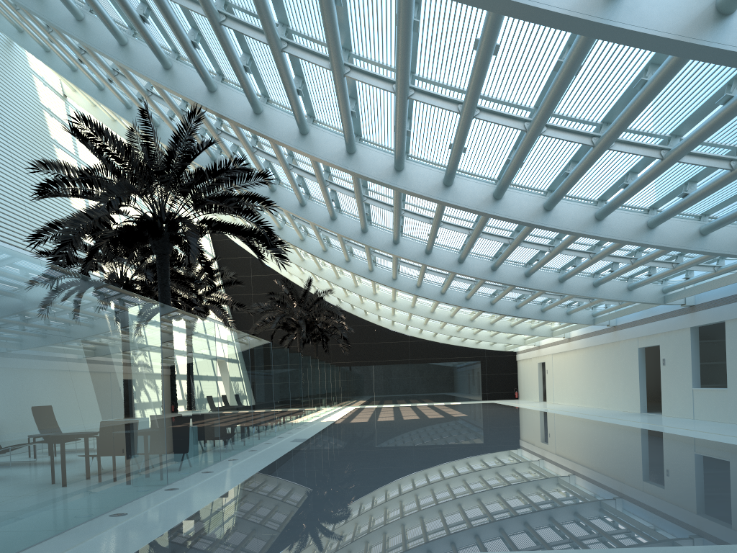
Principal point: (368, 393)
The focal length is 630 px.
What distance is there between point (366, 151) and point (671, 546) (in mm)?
9190

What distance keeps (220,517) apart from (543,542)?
347 centimetres

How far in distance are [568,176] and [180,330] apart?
6.62m

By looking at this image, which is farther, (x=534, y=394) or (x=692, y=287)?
(x=534, y=394)

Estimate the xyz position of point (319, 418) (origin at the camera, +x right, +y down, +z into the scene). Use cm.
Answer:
(-212, 109, 2693)

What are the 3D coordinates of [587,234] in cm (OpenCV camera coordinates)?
(405, -294, 1160)

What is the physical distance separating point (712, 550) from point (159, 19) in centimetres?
1142

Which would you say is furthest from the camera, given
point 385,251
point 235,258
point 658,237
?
point 235,258

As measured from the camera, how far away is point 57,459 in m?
6.13

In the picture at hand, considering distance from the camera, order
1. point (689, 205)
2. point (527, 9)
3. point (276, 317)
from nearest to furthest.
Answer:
point (527, 9) < point (689, 205) < point (276, 317)

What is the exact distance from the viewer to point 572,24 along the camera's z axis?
5631 millimetres

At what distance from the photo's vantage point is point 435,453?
39.8ft

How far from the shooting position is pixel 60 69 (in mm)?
18057

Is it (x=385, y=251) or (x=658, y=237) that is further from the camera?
(x=385, y=251)

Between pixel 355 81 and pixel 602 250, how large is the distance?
7.11 meters

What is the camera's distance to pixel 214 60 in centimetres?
1129

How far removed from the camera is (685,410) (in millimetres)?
18347

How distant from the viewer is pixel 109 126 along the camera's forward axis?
2417cm

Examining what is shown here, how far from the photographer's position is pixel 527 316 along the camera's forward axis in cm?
2371

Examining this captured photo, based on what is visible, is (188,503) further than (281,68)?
No

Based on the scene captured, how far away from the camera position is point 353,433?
1816 centimetres

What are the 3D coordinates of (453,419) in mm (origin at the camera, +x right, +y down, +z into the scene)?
(3134, 967, 23254)

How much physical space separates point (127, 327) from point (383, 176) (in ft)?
19.7
